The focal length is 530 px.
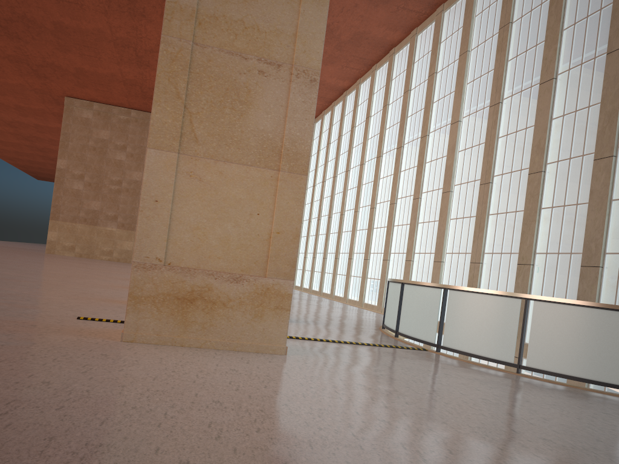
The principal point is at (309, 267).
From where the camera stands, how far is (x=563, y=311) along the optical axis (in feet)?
36.8

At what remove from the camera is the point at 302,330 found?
15089mm

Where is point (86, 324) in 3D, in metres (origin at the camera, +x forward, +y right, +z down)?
(11.07, -4.62, 1.19)

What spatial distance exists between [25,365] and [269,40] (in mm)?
7113

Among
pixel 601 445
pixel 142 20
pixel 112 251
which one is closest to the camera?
pixel 601 445

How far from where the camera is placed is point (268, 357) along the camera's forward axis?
9.89 meters

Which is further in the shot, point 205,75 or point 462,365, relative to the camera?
point 462,365

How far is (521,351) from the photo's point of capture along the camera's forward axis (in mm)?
11732

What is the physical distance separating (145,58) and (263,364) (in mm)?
41620

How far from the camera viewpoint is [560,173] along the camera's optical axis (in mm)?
19176

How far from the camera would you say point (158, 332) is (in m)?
9.78

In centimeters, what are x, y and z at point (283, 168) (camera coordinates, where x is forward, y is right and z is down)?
(1031, -51, -190)

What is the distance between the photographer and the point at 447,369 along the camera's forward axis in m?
11.2

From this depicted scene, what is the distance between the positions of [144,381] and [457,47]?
2636cm

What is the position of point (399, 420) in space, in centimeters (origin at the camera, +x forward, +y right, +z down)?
(654, 110, 188)

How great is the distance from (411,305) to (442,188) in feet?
44.2

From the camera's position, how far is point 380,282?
33.3 meters

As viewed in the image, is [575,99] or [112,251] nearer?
[575,99]

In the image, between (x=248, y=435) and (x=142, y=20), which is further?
(x=142, y=20)

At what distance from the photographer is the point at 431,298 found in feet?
46.8

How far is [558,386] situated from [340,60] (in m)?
33.7

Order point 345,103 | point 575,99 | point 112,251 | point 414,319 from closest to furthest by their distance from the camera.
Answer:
1. point 414,319
2. point 575,99
3. point 345,103
4. point 112,251

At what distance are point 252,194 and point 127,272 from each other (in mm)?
29138
